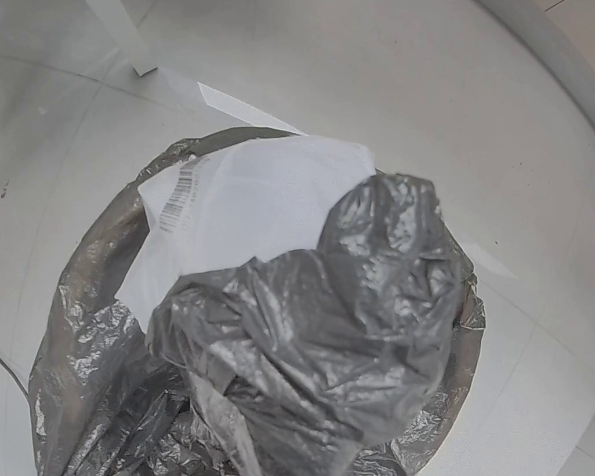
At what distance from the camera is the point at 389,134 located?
40.3 cm

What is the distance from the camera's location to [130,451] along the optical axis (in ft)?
0.37

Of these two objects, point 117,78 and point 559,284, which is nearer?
point 117,78

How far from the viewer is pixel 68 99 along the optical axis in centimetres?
33.8

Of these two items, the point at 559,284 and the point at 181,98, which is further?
the point at 559,284

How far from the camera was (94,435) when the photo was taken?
0.10 metres

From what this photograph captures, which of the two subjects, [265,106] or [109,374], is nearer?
[109,374]

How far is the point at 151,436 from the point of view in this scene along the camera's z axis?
0.12m

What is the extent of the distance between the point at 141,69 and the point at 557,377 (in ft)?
2.93

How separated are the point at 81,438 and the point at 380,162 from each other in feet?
1.35

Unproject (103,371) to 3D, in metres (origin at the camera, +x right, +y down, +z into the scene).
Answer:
(-0.082, 0.052, 0.102)

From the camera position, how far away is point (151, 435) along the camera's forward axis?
0.412ft

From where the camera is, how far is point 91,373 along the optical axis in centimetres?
10.0

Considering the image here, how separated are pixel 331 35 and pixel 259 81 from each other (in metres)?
0.13

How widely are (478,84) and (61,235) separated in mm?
646

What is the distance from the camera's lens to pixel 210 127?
36.6 cm

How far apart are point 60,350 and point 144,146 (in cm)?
31.2

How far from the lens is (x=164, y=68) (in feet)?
1.18

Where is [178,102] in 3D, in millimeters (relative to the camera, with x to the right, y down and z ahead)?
(-146, -175, 361)

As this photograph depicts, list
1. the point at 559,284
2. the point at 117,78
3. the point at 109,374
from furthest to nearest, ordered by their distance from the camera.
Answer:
the point at 559,284 > the point at 117,78 > the point at 109,374

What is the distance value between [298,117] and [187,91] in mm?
144

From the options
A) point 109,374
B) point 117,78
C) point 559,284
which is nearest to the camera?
point 109,374

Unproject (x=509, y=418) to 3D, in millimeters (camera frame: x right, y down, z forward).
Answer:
(421, 328, 435)
